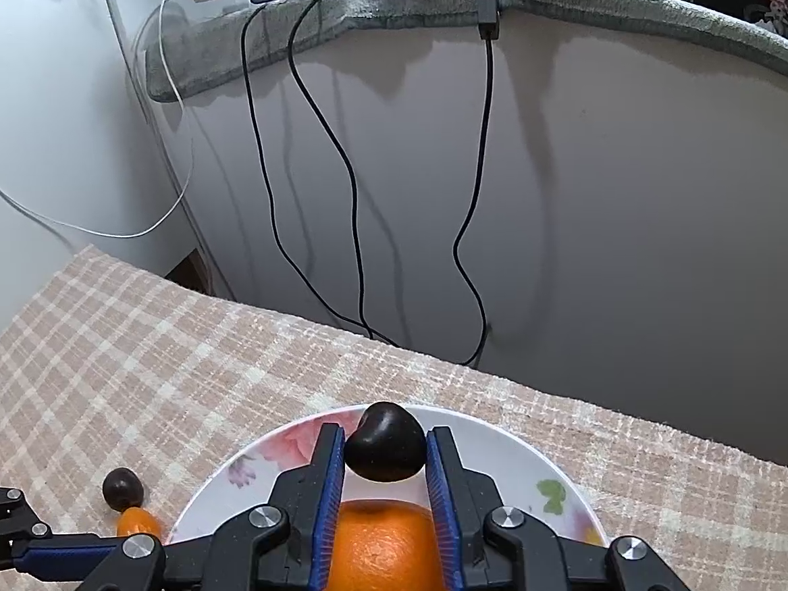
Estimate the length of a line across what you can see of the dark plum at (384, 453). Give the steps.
True span ≈ 2.3 cm
Edge pixels: (368, 480), (409, 413)
Span in the image = √((409 - 368)² + (480 - 413)²) = 79 px
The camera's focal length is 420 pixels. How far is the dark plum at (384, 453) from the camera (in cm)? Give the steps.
Depth = focal length × true span / span in the image = 420 × 2.3 / 79 = 12.2 cm
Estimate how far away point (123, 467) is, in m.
0.206
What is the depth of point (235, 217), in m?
0.515
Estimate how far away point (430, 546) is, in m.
0.108
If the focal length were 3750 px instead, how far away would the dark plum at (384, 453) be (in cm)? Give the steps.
Depth = focal length × true span / span in the image = 3750 × 2.3 / 79 = 109.2 cm
